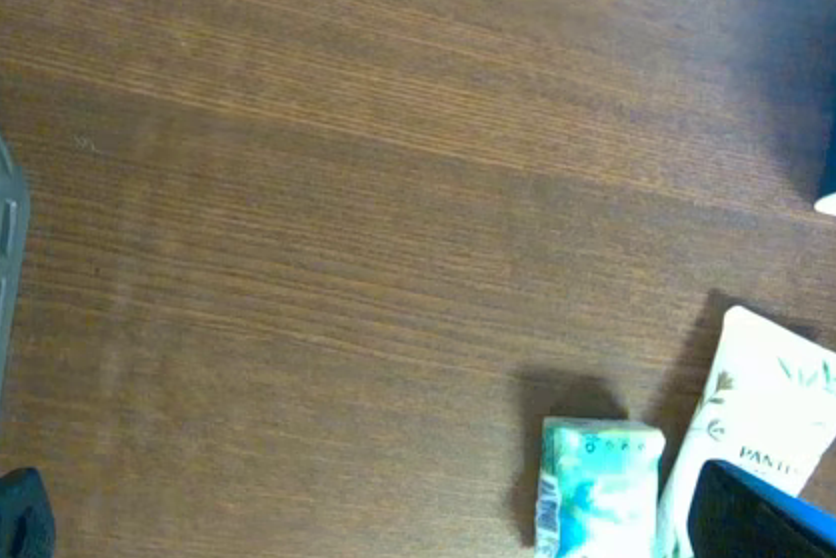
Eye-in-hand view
### Let me know the depth of the green packet at column 599, row 473. In centimetres, please. Round it. Use a full sentence.
The distance between the lens and the green packet at column 599, row 473 is 30 centimetres.

### Is the target, the tube at column 785, row 389, left or right of where the fingers are? Use a full sentence.
With respect to the fingers, the tube at column 785, row 389 is located on the right.

### Should the TCP slide left or right to align with the green packet at column 599, row 473? Use a full sentence.
In the photo, the green packet at column 599, row 473 is found to the right of the gripper.

### Teleop check — nudging the hand 8 centimetres forward, would it still be short of the tube at column 785, row 389?
Yep

